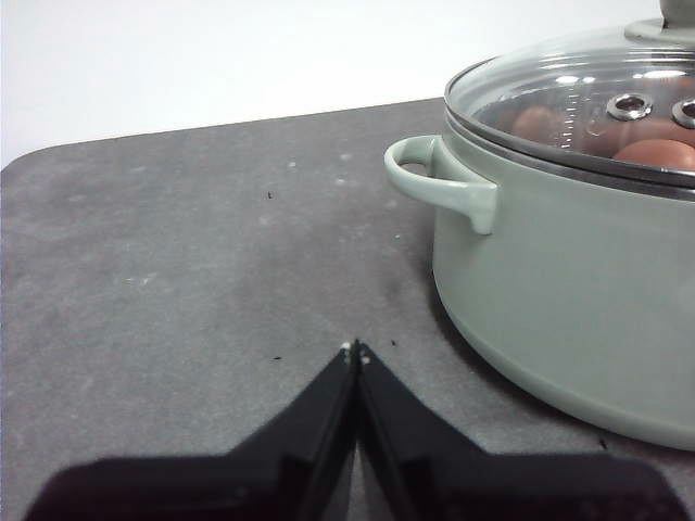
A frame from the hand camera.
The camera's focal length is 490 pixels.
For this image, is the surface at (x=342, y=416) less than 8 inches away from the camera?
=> Yes
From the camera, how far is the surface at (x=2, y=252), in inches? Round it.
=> 18 inches
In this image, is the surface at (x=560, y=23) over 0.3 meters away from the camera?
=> Yes
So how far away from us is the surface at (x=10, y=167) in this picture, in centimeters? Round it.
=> 65 centimeters
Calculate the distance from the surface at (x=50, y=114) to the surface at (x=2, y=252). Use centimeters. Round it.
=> 32 centimeters
